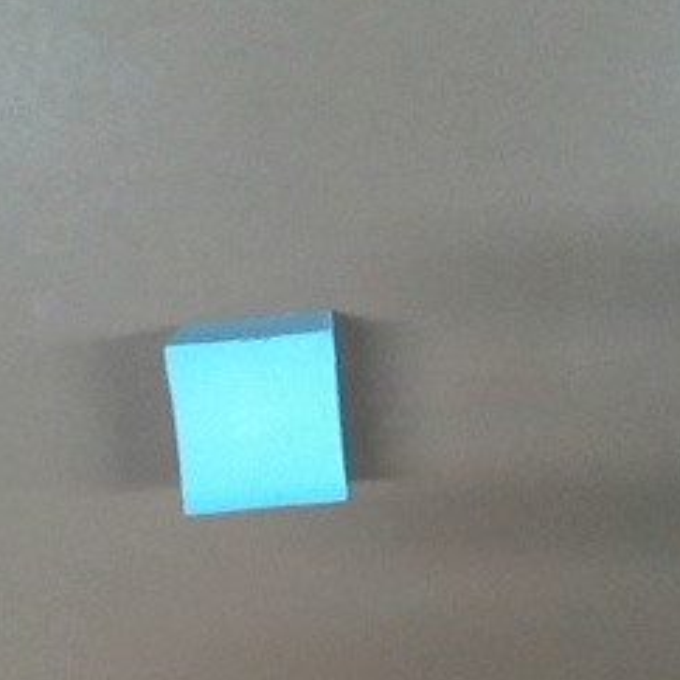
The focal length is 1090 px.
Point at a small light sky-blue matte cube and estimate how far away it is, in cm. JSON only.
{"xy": [254, 383], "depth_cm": 37.1}
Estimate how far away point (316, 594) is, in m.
0.46
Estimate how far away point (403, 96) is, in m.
0.41
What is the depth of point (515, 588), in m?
0.46
